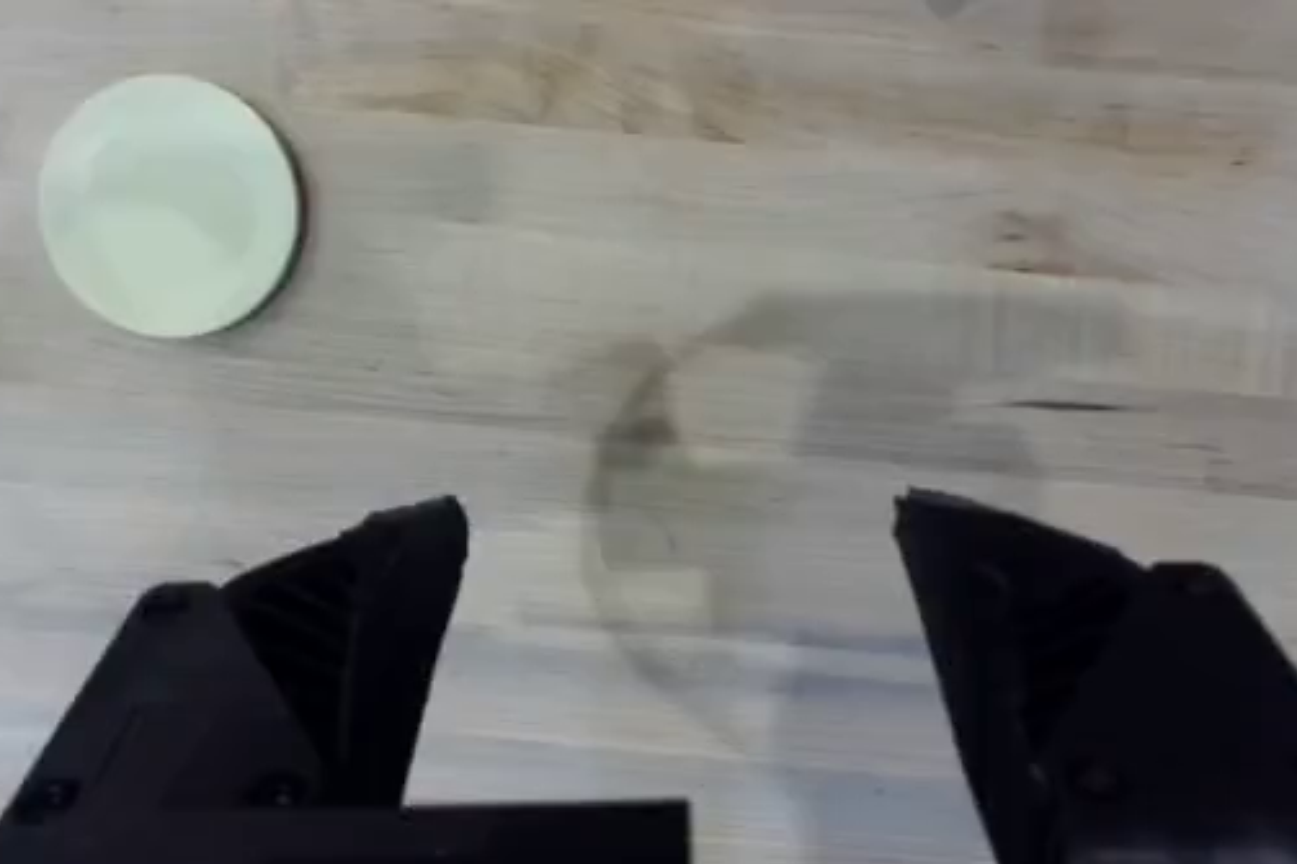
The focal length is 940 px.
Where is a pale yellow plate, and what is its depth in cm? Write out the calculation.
Pixel: (166, 181)
Opposite edges: (168, 76), (168, 336)
Size in the image = 336 − 76 = 260 px
Real size ≈ 11.6 cm
Depth = focal length × real size ÷ size in the image = 940 × 11.6 ÷ 260 = 41.9 cm
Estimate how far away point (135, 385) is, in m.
0.43
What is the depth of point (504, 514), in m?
0.43
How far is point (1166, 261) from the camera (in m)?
0.42
